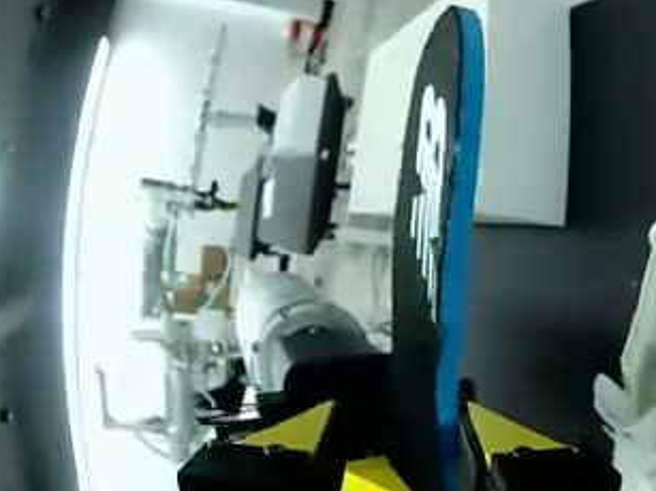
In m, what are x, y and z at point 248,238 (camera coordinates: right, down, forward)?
(-0.546, -0.051, 3.087)

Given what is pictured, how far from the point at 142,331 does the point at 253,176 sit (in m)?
1.828

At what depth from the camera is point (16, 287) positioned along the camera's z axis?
4.121m

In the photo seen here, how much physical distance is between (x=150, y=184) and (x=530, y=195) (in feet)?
4.808

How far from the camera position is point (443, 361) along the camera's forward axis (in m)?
0.099

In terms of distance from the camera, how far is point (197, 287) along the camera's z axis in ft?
13.947

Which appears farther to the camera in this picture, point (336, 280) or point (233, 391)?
point (233, 391)

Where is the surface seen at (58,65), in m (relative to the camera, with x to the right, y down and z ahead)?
(-2.992, -1.893, 3.999)

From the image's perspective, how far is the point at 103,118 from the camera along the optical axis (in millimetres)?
4288

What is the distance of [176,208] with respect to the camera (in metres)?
1.649

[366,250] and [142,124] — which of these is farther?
[142,124]

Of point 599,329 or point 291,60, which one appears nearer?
point 599,329

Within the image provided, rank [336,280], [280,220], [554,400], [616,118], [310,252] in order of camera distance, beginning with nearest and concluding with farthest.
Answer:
[616,118] < [554,400] < [310,252] < [280,220] < [336,280]

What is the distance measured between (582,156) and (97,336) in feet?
16.484

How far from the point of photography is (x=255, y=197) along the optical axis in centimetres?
296.9

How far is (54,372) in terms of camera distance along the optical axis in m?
4.321

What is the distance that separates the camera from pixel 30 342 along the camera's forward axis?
165.99 inches

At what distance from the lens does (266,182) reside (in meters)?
2.623

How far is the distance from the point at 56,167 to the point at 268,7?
2.881 m

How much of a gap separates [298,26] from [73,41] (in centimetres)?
258.8

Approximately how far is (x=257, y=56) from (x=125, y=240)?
2.433 metres

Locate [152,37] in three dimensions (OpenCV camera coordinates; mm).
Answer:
(-1985, -2224, 4317)

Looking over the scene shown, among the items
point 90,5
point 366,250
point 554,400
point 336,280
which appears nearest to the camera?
point 554,400
